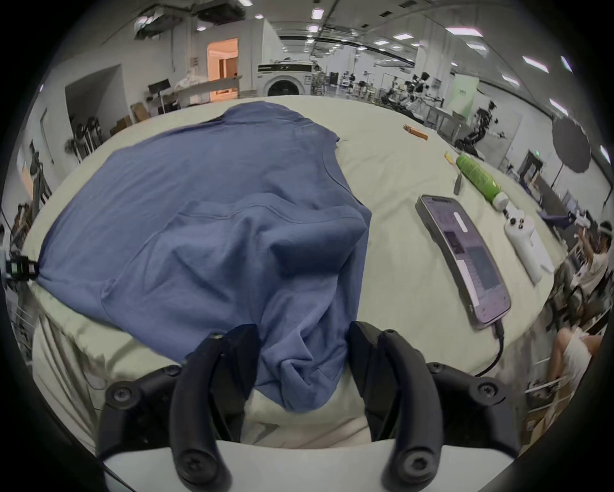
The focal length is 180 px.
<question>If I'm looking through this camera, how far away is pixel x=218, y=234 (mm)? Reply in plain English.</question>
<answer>The depth is 153 mm.</answer>
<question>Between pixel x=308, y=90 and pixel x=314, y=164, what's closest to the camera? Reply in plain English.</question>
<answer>Going with pixel x=314, y=164.</answer>
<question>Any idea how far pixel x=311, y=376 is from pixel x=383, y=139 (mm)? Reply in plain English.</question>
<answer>It comes to 448 mm.</answer>
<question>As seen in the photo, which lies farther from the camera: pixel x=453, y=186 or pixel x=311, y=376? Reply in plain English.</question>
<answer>My answer is pixel x=453, y=186.</answer>
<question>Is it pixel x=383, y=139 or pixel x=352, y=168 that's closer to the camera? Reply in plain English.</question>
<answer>Pixel x=352, y=168 is nearer.</answer>
